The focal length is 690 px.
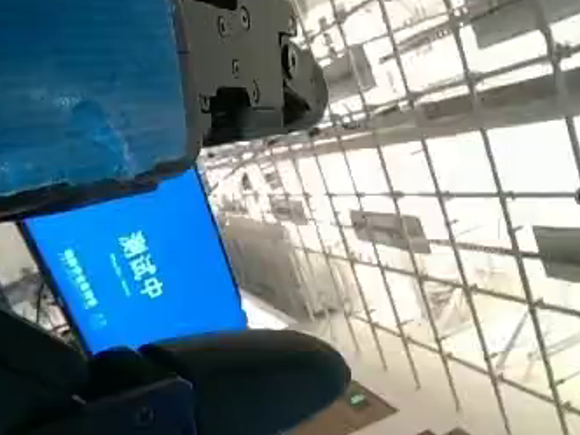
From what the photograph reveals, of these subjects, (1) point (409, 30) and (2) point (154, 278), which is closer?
(2) point (154, 278)

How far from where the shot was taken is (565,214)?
10.999ft

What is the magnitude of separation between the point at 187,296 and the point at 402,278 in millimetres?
3469

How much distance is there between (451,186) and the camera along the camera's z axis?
13.216 feet

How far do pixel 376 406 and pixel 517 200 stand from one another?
56.16 inches

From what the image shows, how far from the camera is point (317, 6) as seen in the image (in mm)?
4569

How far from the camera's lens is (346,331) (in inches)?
198.62

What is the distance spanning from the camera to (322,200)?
5017mm

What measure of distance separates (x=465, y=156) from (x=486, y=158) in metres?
0.22

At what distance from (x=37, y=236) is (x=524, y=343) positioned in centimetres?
325.0

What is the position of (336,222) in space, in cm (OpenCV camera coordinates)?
(31.2, 4.5, 487.4)

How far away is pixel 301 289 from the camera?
5.19 m

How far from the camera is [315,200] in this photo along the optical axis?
502.7cm

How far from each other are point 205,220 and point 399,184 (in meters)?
3.25

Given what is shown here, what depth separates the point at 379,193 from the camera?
457.3cm

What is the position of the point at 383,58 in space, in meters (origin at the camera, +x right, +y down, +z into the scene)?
(0.524, -0.903, 4.174)

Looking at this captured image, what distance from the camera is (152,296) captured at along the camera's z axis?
1.30m

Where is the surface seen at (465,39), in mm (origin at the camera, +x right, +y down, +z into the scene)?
(834, -848, 3556)

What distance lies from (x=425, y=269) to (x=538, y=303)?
3.117 ft
